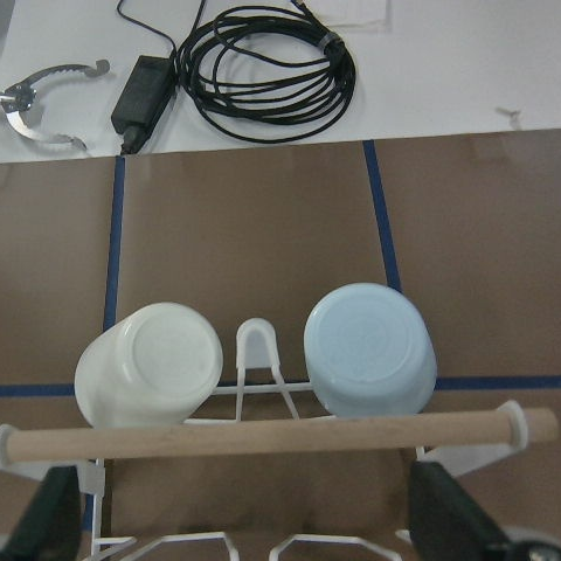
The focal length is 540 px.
To grasp the cup seen at column 147, row 373, the jaws have to slide left.
The approach depth from the fingertips to the cup seen at column 147, row 373 is about four inches.
